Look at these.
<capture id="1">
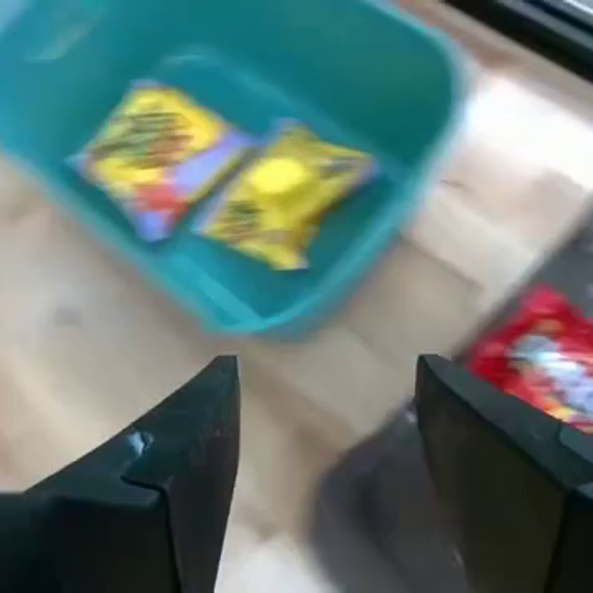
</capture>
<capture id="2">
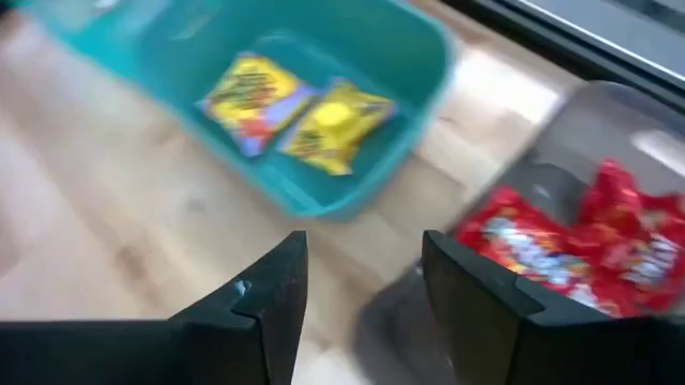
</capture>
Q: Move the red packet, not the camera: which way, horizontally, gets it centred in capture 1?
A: left
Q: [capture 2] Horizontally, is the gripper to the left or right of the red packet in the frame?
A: left
